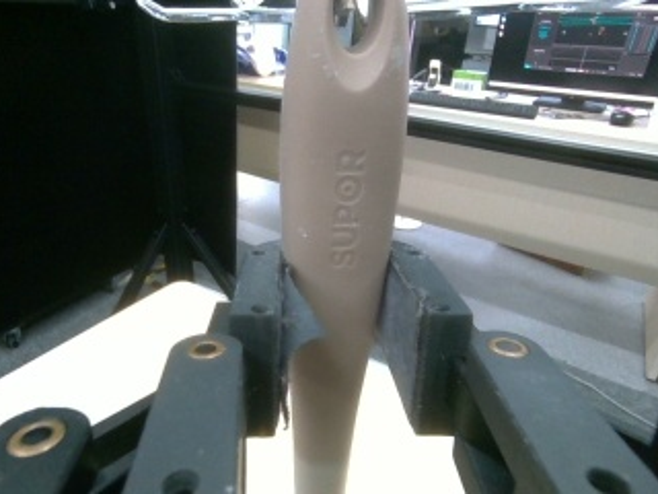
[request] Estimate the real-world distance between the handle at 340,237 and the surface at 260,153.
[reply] Just about 185 centimeters.
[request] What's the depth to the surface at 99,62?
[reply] 117 centimeters.
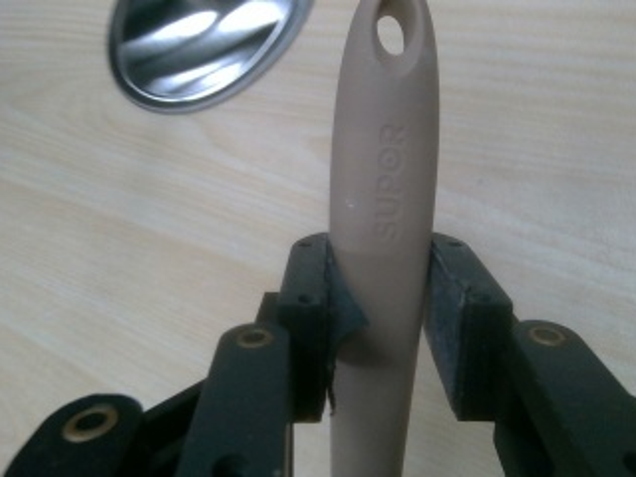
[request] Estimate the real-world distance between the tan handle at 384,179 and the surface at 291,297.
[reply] Just about 3 centimeters.
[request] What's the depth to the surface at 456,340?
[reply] 8 centimeters.
